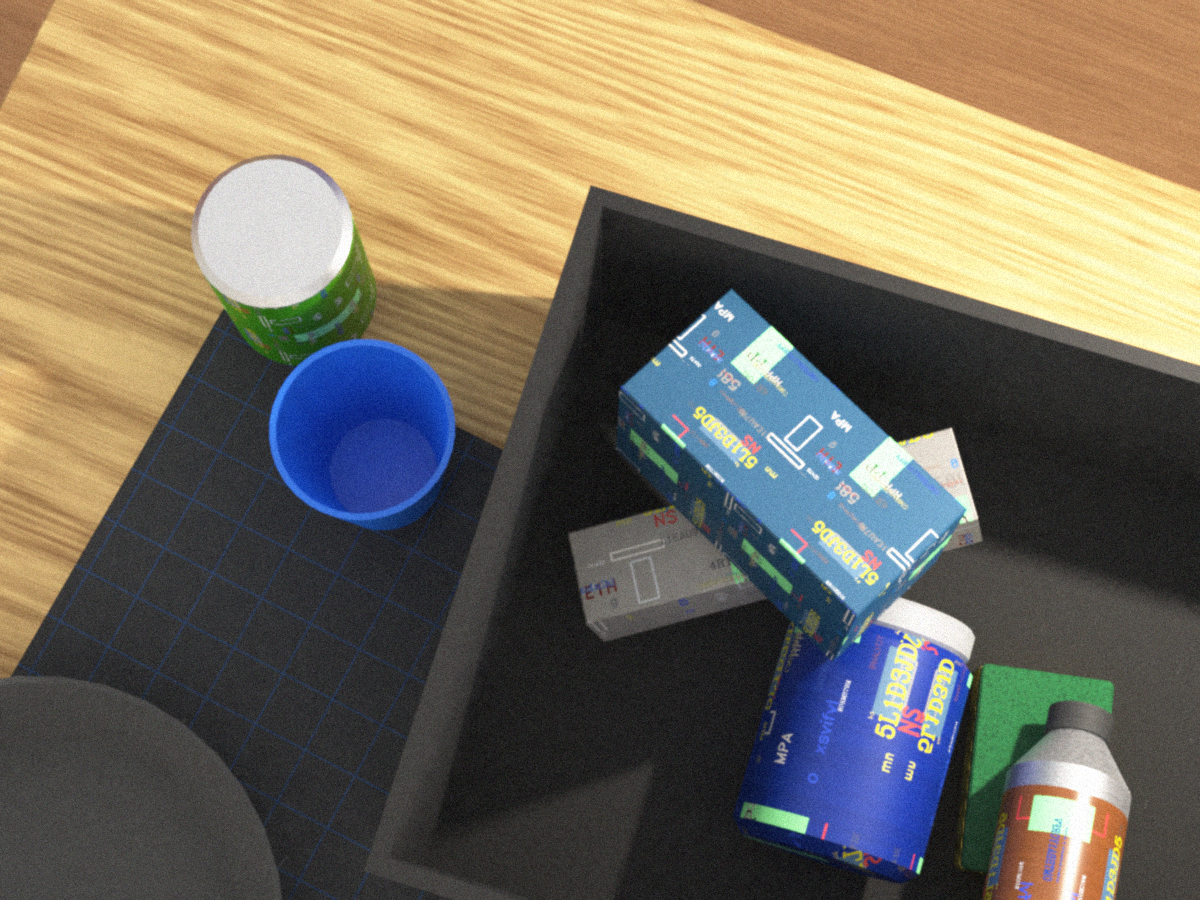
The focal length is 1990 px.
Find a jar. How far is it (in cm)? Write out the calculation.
Pixel: (859, 744)
Edge pixels: (820, 862), (897, 600)
Size in pixels = sqrt((897 - 820)**2 + (862 - 600)**2) = 273 px
Physical size ~ 12.1 cm
Depth = focal length * physical size / size in pixels = 1990 * 12.1 / 273 = 88.2 cm
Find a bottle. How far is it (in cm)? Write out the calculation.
Pixel: (1062, 813)
Edge pixels: (1003, 795), (1127, 816)
Size in pixels = sqrt((1127 - 1003)**2 + (816 - 795)**2) = 126 px
Physical size ~ 5.5 cm
Depth = focal length * physical size / size in pixels = 1990 * 5.5 / 126 = 86.9 cm
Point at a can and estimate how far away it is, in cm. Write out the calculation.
Pixel: (284, 257)
Edge pixels: (212, 287), (356, 226)
Size in pixels = sqrt((356 - 212)**2 + (287 - 226)**2) = 156 px
Physical size ~ 7.1 cm
Depth = focal length * physical size / size in pixels = 1990 * 7.1 / 156 = 90.6 cm
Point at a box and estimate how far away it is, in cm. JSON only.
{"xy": [783, 474], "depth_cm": 82.8}
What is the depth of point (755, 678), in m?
0.97
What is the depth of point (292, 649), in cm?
97.4
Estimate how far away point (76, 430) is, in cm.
99.9
